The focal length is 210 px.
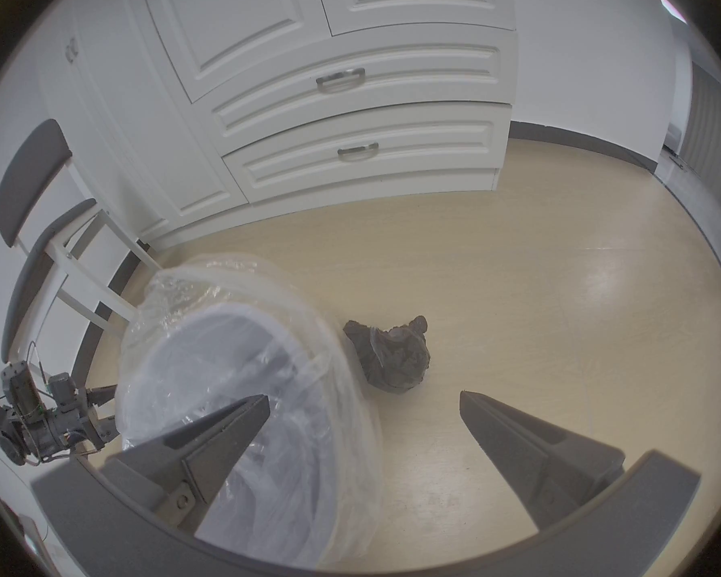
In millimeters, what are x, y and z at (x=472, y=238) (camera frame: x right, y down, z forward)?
(268, -120, 458)

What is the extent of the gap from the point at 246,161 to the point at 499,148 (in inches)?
27.97

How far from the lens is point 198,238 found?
789mm

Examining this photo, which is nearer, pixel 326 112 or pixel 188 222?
pixel 326 112

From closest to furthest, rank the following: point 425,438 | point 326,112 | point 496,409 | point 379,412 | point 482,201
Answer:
point 496,409 < point 425,438 < point 379,412 < point 326,112 < point 482,201

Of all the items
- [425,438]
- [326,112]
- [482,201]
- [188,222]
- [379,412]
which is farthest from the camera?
[188,222]

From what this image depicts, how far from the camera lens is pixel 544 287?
0.348 metres

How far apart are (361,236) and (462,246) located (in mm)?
253

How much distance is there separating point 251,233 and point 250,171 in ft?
0.722

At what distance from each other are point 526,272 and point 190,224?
116.3 centimetres

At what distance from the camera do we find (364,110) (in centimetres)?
40.3

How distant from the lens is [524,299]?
34.6 centimetres

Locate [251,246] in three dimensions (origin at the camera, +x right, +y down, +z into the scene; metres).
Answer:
(-0.360, -0.140, 0.637)

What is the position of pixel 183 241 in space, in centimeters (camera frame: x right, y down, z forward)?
(-84.8, -23.0, 80.8)

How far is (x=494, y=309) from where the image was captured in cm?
35.1

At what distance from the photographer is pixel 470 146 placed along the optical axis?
446mm

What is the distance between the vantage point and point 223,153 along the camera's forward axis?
48.4cm

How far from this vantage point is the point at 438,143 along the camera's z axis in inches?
17.85

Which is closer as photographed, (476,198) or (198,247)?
(476,198)

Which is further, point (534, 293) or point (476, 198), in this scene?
point (476, 198)

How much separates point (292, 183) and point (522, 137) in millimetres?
1160

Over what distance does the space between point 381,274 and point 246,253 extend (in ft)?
1.471

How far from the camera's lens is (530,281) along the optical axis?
0.363m
